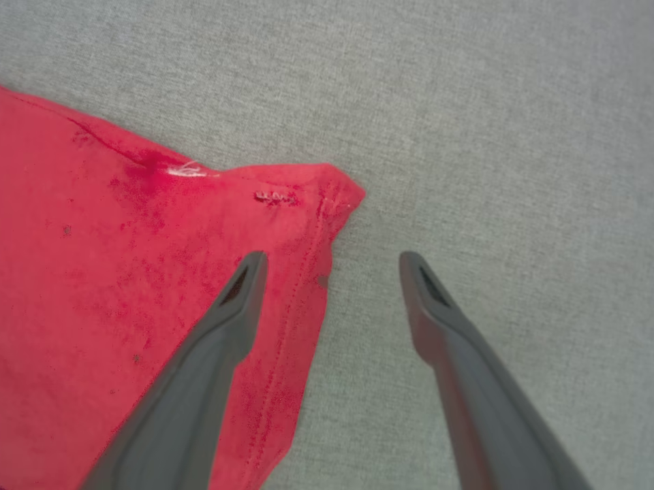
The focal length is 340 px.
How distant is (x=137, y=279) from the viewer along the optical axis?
13.9 centimetres

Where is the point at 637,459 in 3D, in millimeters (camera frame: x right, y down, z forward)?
(174, 120, 177)

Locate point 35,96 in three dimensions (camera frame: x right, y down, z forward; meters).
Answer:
(-0.136, -0.070, 0.150)

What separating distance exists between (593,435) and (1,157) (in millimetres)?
315

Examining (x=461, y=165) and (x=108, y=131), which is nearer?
(x=108, y=131)

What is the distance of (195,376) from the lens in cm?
6.7

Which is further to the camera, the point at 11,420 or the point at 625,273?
the point at 625,273

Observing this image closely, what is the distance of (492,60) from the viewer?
176mm

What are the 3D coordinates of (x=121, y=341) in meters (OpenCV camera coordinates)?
(-0.087, 0.041, 0.140)

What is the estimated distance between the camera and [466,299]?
0.542 ft

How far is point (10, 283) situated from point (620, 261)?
0.972ft

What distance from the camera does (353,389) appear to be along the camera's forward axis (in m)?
0.16

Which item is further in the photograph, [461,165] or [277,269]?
[461,165]

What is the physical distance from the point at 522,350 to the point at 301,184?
0.14 metres

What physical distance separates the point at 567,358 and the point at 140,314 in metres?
0.21

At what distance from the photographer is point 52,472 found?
5.52 inches

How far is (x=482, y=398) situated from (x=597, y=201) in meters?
0.17

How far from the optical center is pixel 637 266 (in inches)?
7.01

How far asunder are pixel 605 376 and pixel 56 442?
27.0 centimetres

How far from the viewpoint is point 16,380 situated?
14.0 centimetres

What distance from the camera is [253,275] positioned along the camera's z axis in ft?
0.30
